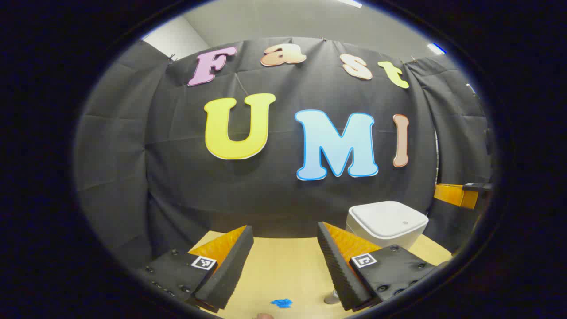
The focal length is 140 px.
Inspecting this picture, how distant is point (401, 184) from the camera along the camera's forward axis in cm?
56.9

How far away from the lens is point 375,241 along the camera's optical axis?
0.696ft

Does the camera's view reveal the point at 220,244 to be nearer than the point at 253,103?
Yes

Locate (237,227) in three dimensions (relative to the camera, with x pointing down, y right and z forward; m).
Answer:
(0.350, -0.219, 0.577)

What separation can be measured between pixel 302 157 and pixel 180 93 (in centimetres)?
80.1

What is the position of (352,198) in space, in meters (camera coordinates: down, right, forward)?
(0.182, 0.307, 0.564)

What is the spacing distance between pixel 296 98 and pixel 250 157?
1.205 ft

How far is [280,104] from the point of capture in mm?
583

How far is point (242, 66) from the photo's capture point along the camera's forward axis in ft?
1.925

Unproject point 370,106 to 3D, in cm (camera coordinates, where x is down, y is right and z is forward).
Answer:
(-32.0, 44.2, 57.3)

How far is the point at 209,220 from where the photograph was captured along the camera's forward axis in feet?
1.870

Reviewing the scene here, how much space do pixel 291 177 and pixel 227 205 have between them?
315mm

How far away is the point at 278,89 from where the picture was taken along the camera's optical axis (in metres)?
0.584

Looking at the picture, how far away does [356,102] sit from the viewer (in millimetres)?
576

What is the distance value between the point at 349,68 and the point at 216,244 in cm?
92.5

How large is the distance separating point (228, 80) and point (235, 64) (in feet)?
0.490

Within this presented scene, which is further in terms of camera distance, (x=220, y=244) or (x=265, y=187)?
(x=265, y=187)

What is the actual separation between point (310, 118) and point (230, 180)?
1.486 ft

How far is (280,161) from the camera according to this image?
22.60 inches

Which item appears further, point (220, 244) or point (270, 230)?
point (270, 230)

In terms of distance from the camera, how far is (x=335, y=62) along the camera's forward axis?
581mm
